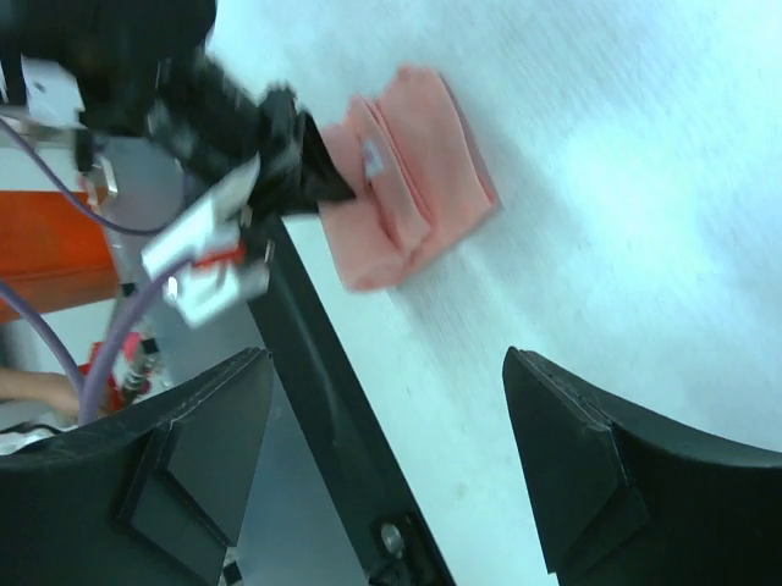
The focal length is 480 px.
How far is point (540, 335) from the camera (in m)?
0.30
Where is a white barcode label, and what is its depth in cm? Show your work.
Pixel: (373, 161)
Edge pixels: (371, 141), (375, 175)
Apparent size = √((375 - 371)² + (175 - 141)²) = 34 px
Actual size ≈ 2.6 cm
Distance = focal length × actual size / apparent size = 480 × 2.6 / 34 = 36.7 cm
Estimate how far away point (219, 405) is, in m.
0.10
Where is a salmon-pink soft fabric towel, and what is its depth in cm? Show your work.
Pixel: (403, 149)
Edge pixels: (351, 100), (433, 258)
Apparent size = √((433 - 351)² + (258 - 100)²) = 178 px
Actual size ≈ 14.0 cm
Distance = focal length × actual size / apparent size = 480 × 14.0 / 178 = 37.8 cm
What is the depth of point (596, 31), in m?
0.25
